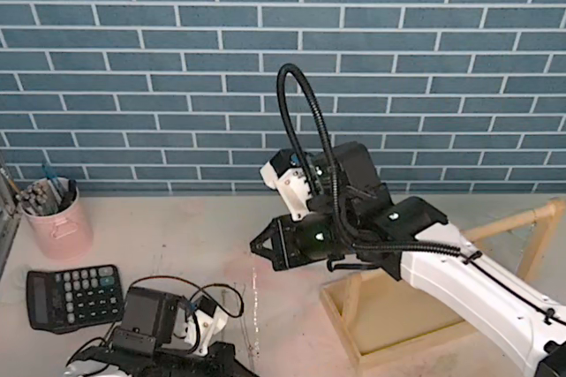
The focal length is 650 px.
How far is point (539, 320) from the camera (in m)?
0.573
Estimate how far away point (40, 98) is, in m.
1.097
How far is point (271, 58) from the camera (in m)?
1.040
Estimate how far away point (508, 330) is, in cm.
58.4
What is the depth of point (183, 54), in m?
1.037
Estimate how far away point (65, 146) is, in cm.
118.3
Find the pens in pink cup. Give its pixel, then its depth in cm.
(53, 193), 108.8 cm
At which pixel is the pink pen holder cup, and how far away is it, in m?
(65, 234), 1.071 m
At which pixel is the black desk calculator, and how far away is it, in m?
(60, 299), 1.051 m
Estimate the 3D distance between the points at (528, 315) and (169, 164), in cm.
81.0
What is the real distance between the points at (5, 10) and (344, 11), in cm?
50.9
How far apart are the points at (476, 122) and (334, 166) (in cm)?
53.4
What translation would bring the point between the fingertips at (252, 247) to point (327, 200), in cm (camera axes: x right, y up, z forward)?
9.5, 5.2, -14.6
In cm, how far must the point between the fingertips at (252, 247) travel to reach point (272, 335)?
21.3
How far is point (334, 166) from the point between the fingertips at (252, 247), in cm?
22.3
